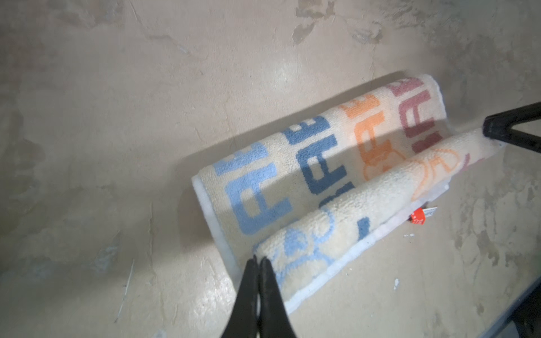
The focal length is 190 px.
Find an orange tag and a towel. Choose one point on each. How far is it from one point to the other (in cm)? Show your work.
Orange tag: pixel (418, 220), depth ≈ 20.5 cm
Towel: pixel (305, 197), depth ≈ 14.6 cm
Offset in the image plane ≈ 14.0 cm
Depth offset = 20.5 − 14.6 = 5.9 cm
Distance = √(offset in the image plane² + depth offset²) = √(14.0² + 5.9²) = 15.2 cm
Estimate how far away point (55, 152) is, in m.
0.131
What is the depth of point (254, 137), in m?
0.170
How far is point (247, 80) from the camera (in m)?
0.173
